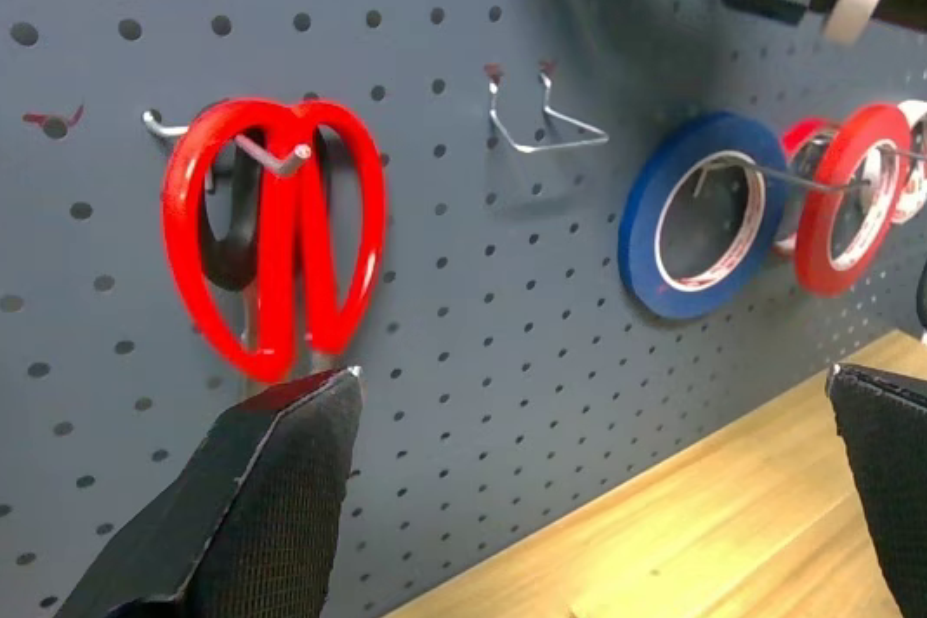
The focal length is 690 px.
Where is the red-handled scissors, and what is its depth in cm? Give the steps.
Pixel: (294, 203)
Opposite edges: (165, 241), (382, 241)
Span in pixels = 382 - 165 = 217 px
Real span ≈ 7.1 cm
Depth = focal length × real span / span in pixels = 690 × 7.1 / 217 = 22.6 cm
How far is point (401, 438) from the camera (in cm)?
32.7
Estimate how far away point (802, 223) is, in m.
0.399
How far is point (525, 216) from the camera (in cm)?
30.5
